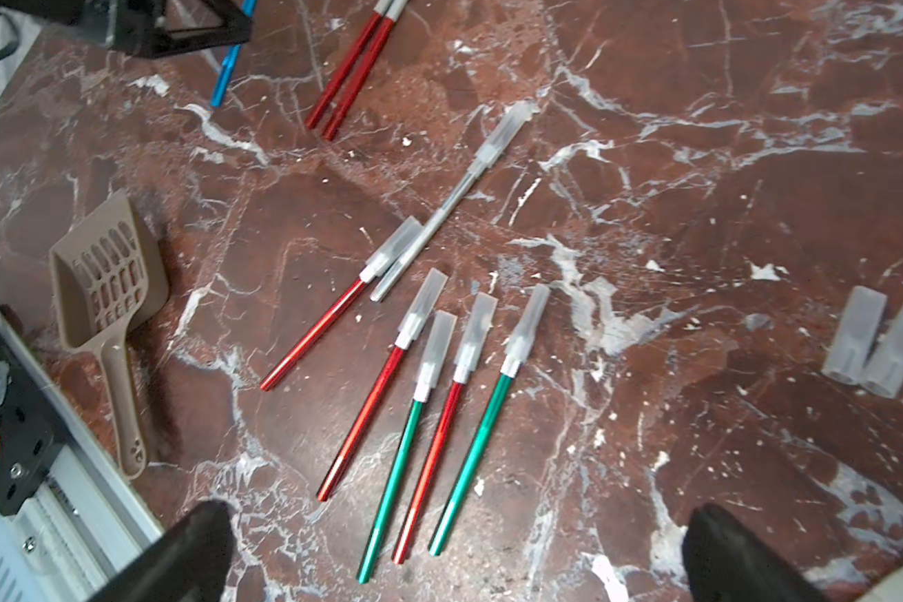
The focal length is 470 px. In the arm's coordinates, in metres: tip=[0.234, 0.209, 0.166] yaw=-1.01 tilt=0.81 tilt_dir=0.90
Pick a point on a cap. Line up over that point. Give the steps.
Cap: pixel (521, 338)
Going straight down, the gripper lands at: (560, 453)
Error right in the image ≈ -0.015 m
Error up in the image ≈ 0.055 m
Image right, in the arm's axes = (cos(yaw), sin(yaw)) = (cos(-1.01), sin(-1.01)) = (0.532, -0.847)
Image up, in the arm's axes = (-sin(yaw), cos(yaw)) = (0.847, 0.532)
Move = error right * image right + error up * image up = -0.015 * (0.532, -0.847) + 0.055 * (0.847, 0.532) = (0.039, 0.042) m
New position = tip + move = (0.234, 0.209) + (0.039, 0.042) = (0.273, 0.251) m
Distance to move = sqrt(0.039^2 + 0.042^2) = 0.057 m
Lined up already (within 0.02 m)? 0.057 >= 0.02, so no
